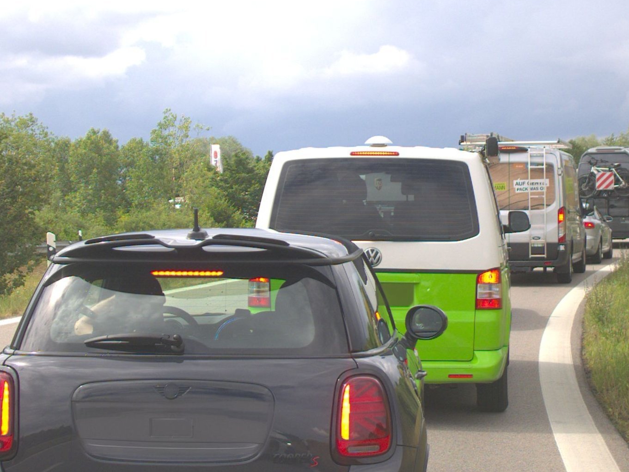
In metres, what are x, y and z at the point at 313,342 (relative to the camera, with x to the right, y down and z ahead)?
(0.00, 0.35, 5.27)

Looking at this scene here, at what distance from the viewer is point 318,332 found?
5.31 metres

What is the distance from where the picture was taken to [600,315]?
20.2 meters

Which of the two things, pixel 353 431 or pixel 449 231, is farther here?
pixel 449 231

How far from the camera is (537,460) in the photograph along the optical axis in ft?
31.5

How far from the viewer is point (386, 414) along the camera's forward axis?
17.7ft

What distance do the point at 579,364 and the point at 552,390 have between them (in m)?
2.14

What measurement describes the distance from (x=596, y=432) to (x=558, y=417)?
0.71 meters

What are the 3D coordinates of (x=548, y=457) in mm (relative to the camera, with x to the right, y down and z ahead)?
(1421, 1335, 9609)

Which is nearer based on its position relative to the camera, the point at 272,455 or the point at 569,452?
the point at 272,455

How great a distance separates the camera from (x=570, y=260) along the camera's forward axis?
27719mm

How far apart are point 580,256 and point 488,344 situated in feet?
57.2

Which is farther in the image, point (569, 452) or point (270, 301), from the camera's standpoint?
point (569, 452)

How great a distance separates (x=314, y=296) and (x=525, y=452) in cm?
486

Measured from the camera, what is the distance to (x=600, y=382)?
14.0 m

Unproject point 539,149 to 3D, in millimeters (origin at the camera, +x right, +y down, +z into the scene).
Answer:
(3961, -1523, 27908)

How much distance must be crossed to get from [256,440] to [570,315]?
16.4 meters

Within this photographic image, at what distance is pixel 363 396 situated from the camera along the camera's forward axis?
17.5 feet

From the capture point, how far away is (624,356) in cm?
1518

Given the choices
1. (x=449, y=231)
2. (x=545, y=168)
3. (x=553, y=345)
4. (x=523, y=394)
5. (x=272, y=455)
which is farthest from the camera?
(x=545, y=168)

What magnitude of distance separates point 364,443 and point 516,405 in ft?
20.5

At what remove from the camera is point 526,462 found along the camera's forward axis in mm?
9572

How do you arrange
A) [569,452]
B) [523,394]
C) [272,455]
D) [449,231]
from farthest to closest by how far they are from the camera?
[523,394] → [449,231] → [569,452] → [272,455]
